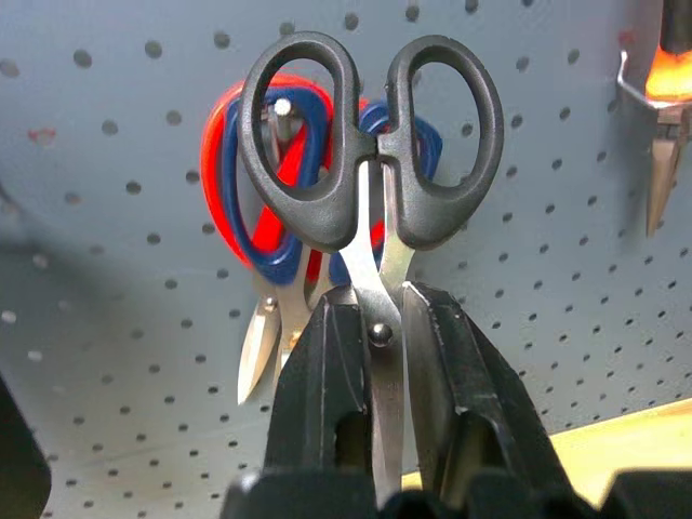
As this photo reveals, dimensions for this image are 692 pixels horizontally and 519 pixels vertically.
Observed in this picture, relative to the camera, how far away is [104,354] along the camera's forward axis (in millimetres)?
216

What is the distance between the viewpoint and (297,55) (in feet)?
0.332

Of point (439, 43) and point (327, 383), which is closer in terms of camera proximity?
point (327, 383)

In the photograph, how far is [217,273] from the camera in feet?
0.662

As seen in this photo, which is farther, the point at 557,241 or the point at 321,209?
the point at 557,241

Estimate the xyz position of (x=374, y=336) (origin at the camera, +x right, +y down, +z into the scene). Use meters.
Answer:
(0.007, 0.017, 0.097)

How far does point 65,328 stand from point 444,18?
8.63 inches

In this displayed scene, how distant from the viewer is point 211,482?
0.286m

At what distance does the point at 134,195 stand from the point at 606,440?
1.175 feet

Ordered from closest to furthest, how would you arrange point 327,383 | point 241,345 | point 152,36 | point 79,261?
point 327,383, point 152,36, point 79,261, point 241,345

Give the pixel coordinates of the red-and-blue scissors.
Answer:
(243, 216)

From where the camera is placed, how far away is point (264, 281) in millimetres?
190

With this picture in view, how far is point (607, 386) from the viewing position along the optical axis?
310mm

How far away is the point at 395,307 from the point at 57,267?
16.5 centimetres

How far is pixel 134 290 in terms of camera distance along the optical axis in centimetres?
20.0

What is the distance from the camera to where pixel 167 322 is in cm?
21.2

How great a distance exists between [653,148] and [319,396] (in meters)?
0.203

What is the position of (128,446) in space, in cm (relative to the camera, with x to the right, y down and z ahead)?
(-13.2, 11.2, 25.5)
